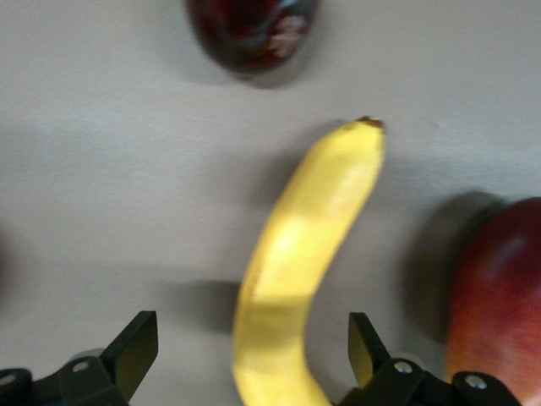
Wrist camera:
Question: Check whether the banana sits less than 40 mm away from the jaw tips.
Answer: No

